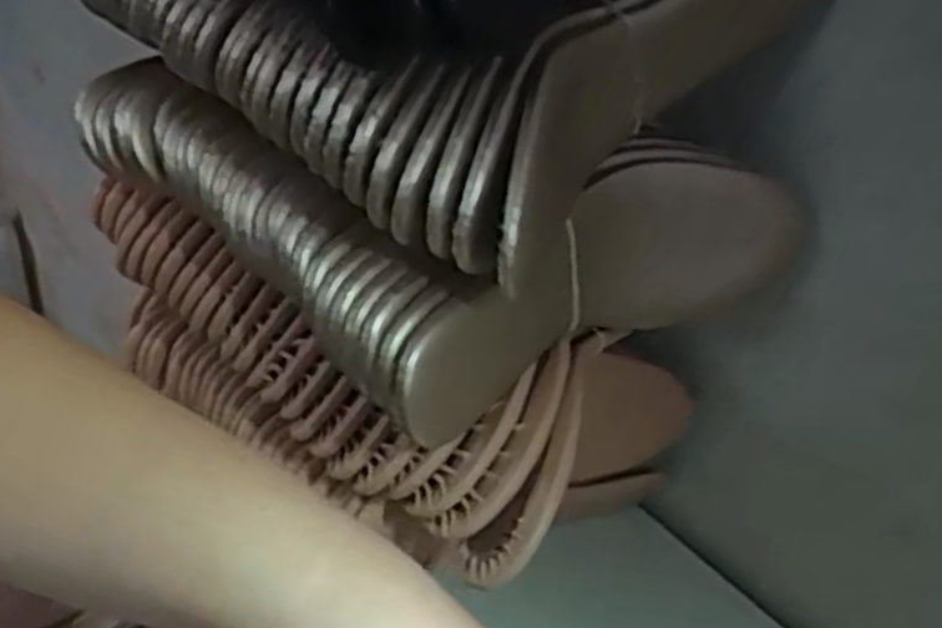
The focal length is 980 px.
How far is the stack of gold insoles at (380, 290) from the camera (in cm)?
46.0
